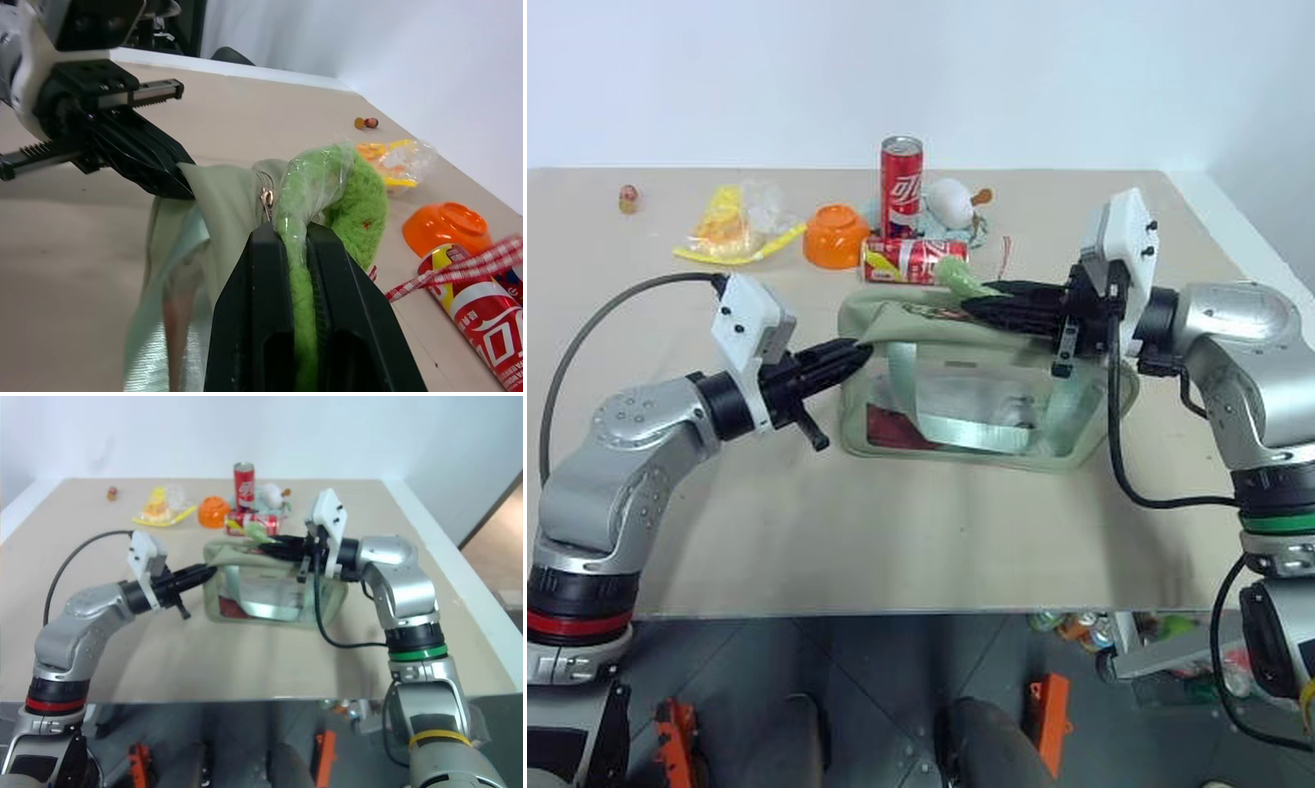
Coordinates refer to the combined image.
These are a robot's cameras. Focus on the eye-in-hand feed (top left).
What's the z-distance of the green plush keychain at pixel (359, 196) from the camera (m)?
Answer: 0.103
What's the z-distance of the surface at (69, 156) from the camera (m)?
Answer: 0.175
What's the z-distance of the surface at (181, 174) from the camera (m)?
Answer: 0.160
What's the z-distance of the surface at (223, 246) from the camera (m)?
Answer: 0.110
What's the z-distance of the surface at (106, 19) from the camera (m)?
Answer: 0.164
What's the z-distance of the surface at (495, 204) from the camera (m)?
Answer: 0.570
